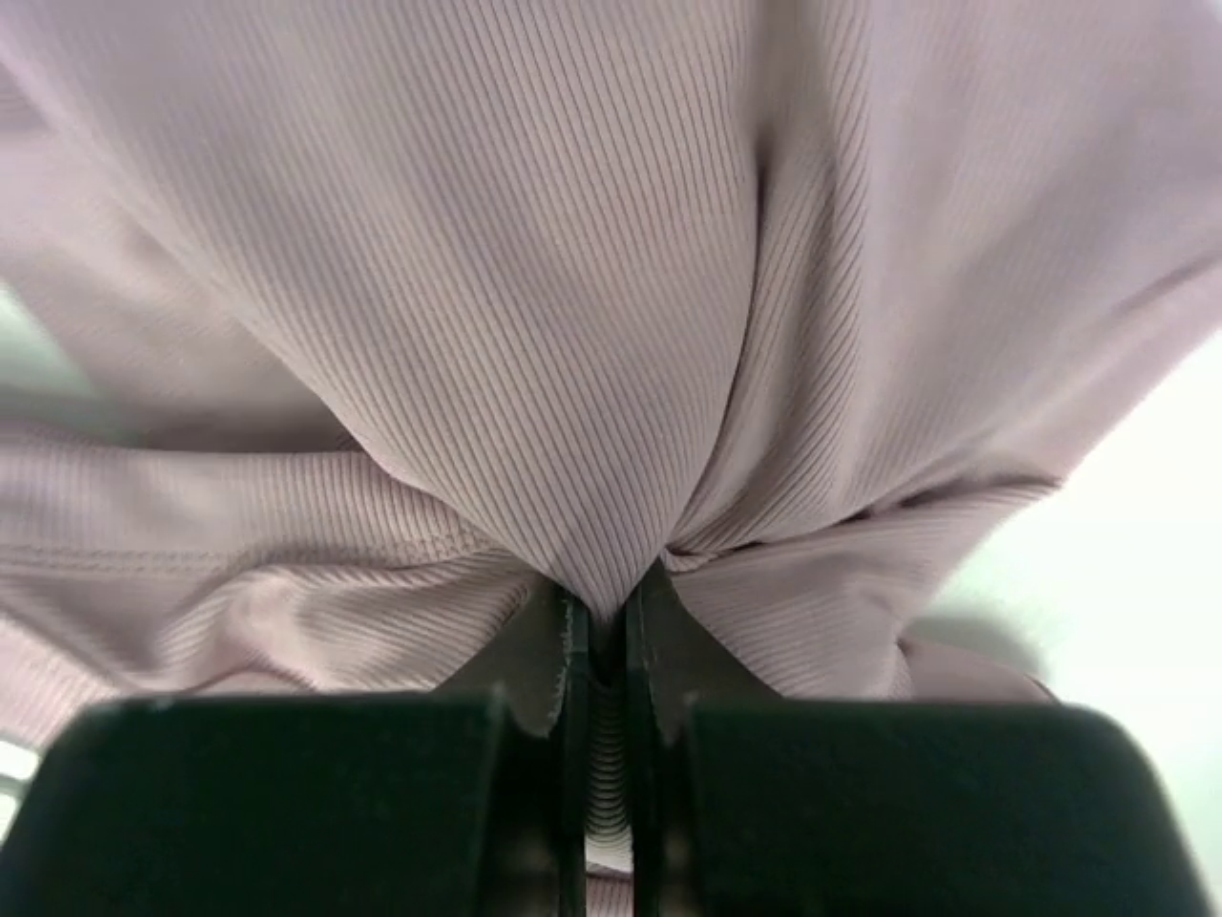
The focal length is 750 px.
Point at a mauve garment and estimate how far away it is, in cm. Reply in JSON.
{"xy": [455, 300], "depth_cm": 11.3}
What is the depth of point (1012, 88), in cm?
12.2
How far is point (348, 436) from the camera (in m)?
0.151
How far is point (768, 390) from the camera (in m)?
0.129
